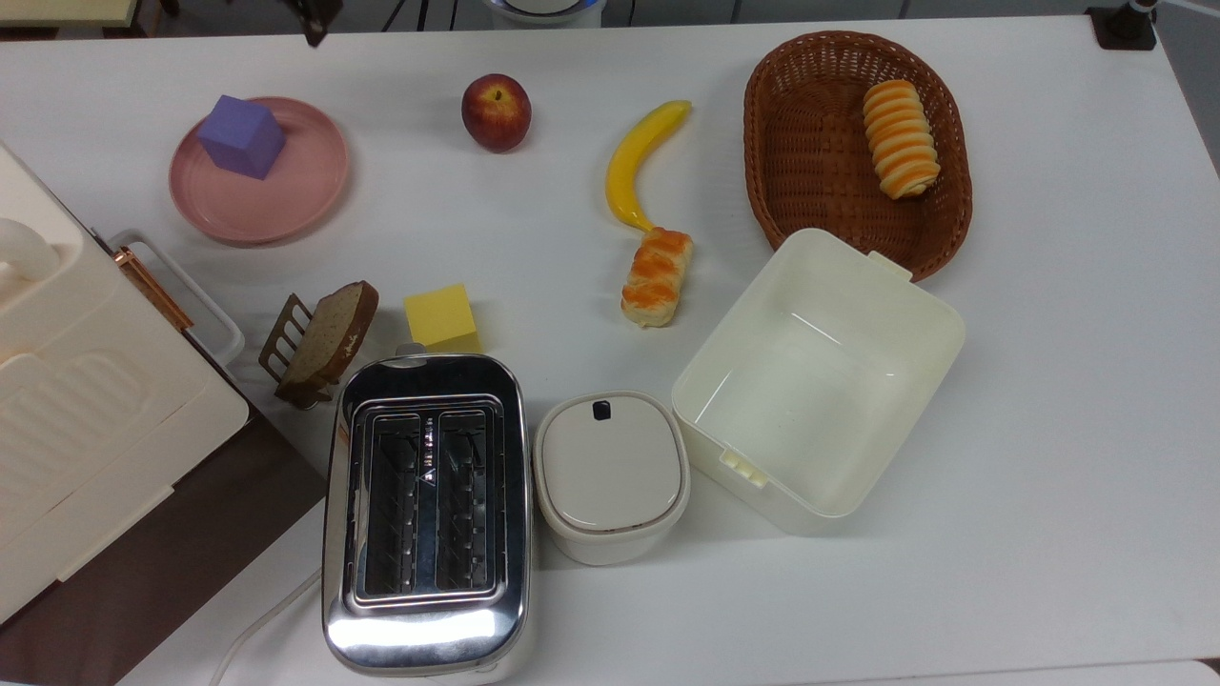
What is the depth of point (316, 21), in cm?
71.3
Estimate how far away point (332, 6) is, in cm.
71.7
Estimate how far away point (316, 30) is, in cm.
74.0
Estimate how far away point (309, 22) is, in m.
0.726
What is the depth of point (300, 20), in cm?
72.7
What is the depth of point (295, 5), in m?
0.711
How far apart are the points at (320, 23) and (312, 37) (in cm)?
4.3
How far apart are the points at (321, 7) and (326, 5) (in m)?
0.018
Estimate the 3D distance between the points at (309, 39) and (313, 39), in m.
0.004
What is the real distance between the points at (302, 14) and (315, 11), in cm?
2.1
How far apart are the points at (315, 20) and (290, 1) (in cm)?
2.4
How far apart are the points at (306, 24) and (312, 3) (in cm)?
4.6
